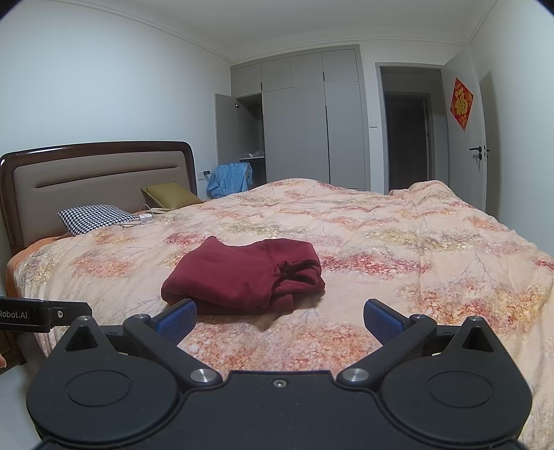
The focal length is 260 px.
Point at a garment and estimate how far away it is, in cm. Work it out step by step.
Position in the image: (260, 277)
Opposite edges: (170, 274), (320, 276)
Apparent size = sqrt((320 - 170)**2 + (276 - 274)**2) = 150 px
Real size ~ 23.3 cm
Distance = focal length * real size / apparent size = 260 * 23.3 / 150 = 40.4 cm
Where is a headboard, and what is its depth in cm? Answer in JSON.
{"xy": [93, 183], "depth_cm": 141.3}
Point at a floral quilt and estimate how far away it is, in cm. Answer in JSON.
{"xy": [416, 249], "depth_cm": 57.3}
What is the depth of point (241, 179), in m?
2.925
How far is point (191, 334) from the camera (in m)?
0.322
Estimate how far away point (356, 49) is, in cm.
245.7
